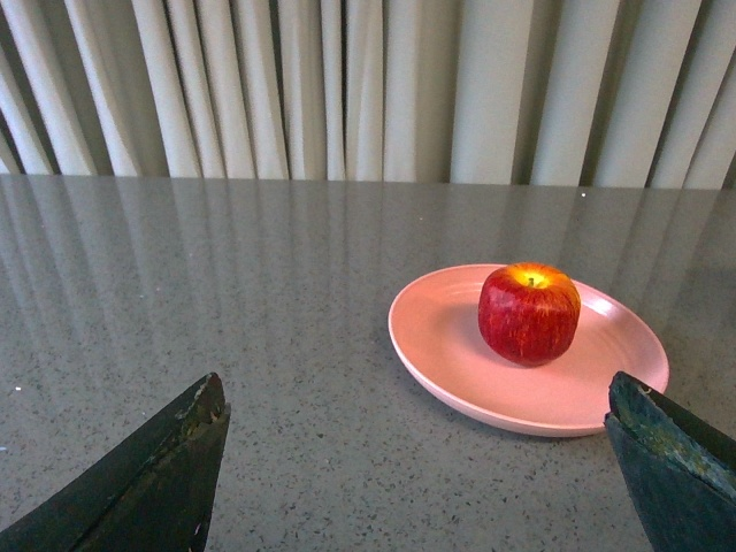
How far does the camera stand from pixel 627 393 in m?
0.091

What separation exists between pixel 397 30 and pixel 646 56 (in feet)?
1.132

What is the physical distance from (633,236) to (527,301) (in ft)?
1.193

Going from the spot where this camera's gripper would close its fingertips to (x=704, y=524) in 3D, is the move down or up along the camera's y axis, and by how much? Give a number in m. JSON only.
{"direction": "down", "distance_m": 0.018}

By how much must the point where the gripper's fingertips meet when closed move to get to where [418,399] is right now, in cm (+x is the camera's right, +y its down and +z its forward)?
(2.6, 5.9, 21.3)

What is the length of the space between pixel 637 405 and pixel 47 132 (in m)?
0.899

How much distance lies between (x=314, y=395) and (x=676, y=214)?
1.962 ft

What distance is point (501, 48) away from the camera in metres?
0.628

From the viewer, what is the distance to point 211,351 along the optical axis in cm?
35.9

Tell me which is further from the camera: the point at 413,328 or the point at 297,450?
the point at 413,328

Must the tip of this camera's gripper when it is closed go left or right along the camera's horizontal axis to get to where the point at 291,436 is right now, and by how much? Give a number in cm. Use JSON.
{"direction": "left", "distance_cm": 5.6}

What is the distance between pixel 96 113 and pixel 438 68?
539 mm

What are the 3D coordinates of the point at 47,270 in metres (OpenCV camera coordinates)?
(-0.328, -0.012, 0.467)

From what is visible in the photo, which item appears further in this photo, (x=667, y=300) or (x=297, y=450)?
(x=667, y=300)

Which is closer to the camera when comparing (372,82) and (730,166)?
(372,82)

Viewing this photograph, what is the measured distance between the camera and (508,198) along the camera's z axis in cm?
69.0

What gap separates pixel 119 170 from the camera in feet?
2.468

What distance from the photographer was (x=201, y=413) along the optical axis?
0.084 meters

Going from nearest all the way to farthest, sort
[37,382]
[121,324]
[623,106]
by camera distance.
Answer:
[37,382] → [121,324] → [623,106]

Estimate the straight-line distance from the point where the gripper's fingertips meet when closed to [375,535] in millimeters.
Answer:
166

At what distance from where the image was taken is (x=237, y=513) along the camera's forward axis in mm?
238

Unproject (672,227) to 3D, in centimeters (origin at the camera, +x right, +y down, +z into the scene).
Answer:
(40.4, -7.4, 60.4)

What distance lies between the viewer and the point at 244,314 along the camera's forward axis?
404 mm

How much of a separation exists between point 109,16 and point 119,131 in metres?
0.159

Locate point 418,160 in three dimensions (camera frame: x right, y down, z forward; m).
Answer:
(0.081, -0.195, 0.732)

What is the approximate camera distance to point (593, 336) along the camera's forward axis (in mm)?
364

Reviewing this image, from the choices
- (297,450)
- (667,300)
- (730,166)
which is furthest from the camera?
(730,166)
